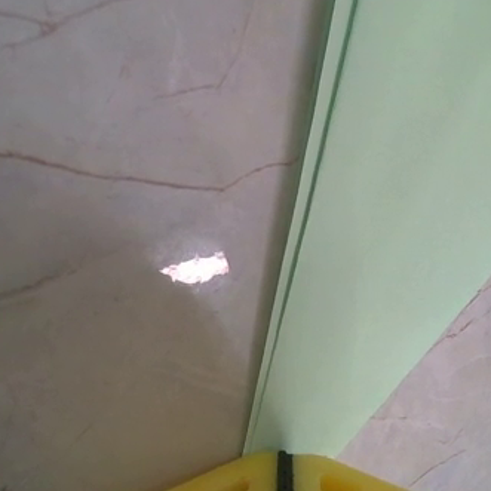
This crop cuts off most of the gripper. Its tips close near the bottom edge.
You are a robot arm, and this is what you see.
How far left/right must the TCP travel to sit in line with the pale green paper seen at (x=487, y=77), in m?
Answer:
In the left-right direction, the pale green paper seen at (x=487, y=77) is displaced from the claw by 0.033 metres right.
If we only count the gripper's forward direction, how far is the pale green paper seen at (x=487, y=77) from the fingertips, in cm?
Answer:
The along-axis distance from the fingertips to the pale green paper seen at (x=487, y=77) works out to 2.8 centimetres.
